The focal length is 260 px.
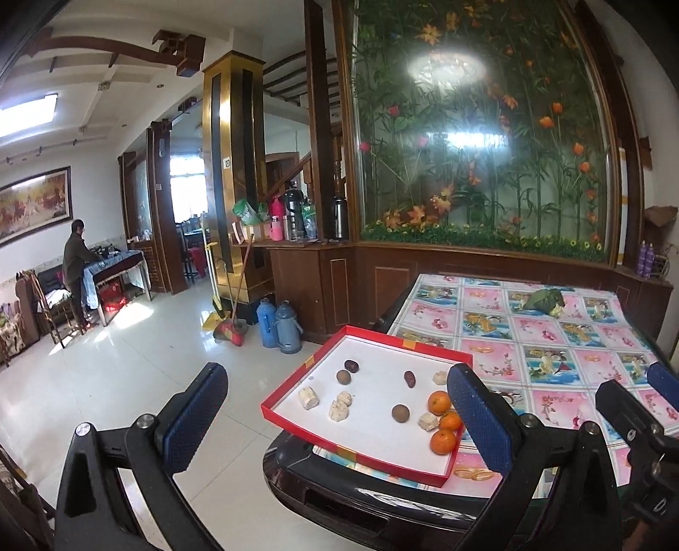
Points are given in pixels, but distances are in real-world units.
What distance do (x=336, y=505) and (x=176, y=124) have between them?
4.101m

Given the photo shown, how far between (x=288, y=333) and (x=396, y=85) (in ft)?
5.954

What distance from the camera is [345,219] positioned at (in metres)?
1.769

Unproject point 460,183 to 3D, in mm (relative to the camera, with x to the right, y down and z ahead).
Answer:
(717, -554, 1377)

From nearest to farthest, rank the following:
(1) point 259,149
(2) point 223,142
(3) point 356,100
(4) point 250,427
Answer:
(4) point 250,427
(3) point 356,100
(2) point 223,142
(1) point 259,149

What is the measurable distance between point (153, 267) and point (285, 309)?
9.137ft

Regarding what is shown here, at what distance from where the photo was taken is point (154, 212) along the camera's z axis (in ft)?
9.400

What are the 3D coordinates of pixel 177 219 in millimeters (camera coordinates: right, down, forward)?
(-2591, -930, 3587)

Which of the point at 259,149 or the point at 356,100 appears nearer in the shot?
the point at 356,100

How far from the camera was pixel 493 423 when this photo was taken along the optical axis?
6.5cm

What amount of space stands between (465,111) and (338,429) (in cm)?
168.1

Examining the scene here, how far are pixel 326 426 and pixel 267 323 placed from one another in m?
1.578

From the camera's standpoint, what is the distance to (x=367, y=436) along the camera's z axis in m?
0.291

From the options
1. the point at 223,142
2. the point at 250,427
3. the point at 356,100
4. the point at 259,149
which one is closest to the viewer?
the point at 250,427

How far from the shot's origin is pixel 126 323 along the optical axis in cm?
229.6

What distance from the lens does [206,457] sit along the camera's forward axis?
906 mm

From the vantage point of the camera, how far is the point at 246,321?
7.212 ft

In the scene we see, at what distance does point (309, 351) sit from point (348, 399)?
1.542 meters

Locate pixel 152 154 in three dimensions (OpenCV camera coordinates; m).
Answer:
(-2.500, -1.666, 2.600)

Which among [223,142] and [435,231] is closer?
[435,231]

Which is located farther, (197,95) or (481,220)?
(197,95)

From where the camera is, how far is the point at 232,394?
54.22 inches

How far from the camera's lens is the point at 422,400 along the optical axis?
35.0cm
